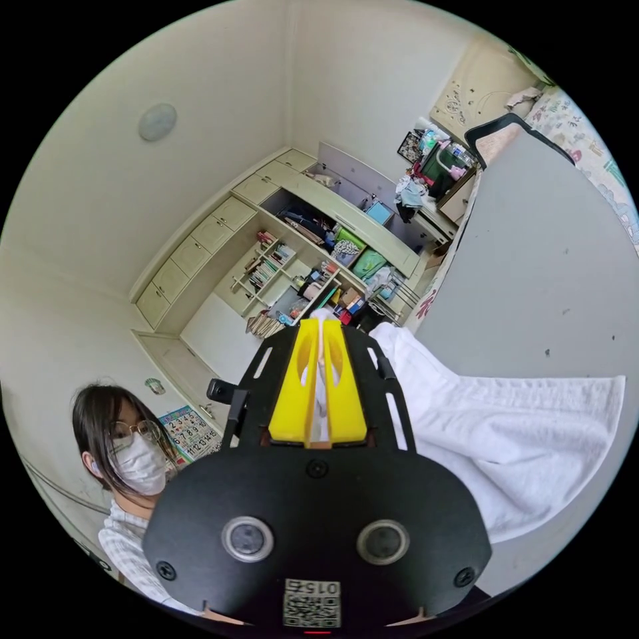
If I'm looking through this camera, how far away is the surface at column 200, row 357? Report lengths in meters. ~3.140 m.
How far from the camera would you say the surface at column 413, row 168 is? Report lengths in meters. ~1.756 m.
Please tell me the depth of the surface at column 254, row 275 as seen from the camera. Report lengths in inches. ~125.8 in.
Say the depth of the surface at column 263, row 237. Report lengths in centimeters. ~324.4 cm.
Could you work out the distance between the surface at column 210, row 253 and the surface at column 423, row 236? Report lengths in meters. ~3.722 m.
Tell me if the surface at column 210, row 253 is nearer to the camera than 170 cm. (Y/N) N.
